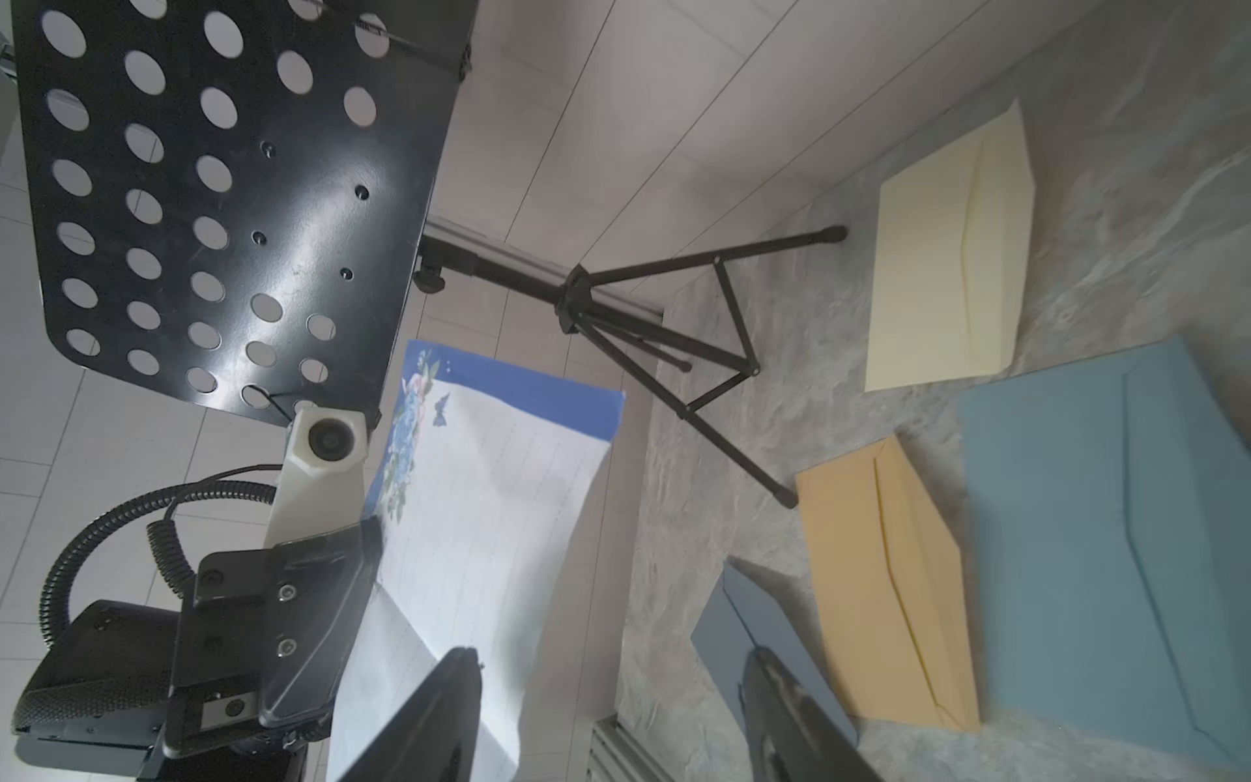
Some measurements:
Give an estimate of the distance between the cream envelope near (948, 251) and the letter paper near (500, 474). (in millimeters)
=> The distance is about 470 mm.
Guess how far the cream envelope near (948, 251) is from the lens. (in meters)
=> Approximately 0.402 m.
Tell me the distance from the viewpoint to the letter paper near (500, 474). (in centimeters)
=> The depth is 12.3 cm.
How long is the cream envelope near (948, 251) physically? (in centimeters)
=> Around 22.1 cm long.
